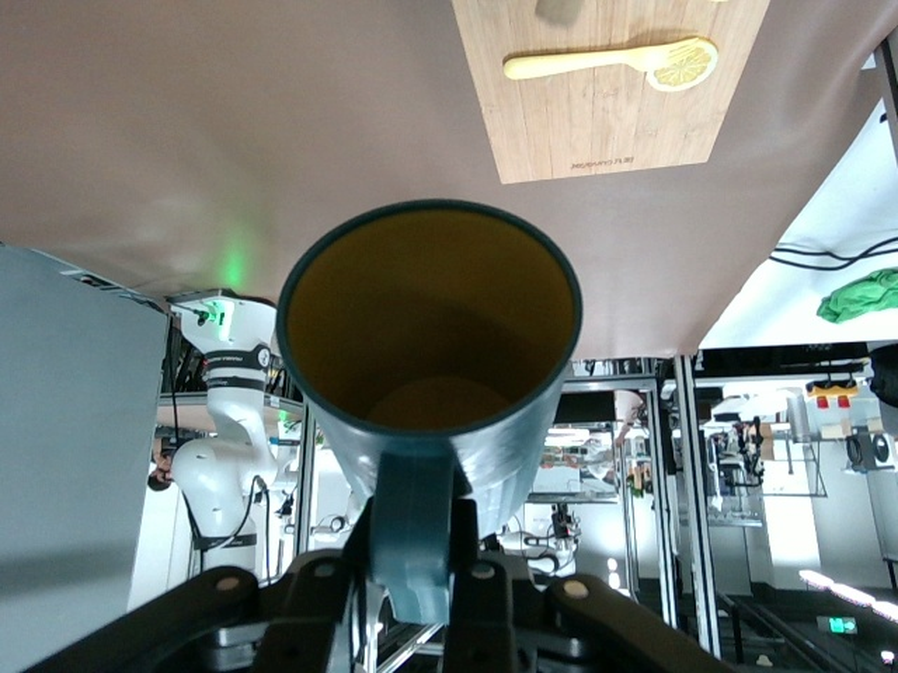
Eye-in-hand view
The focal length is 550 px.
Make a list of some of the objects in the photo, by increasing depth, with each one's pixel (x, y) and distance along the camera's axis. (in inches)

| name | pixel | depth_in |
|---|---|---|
| lemon slice | [696, 65] | 18.5 |
| wooden cutting board | [606, 119] | 21.6 |
| green cloth | [877, 290] | 40.2 |

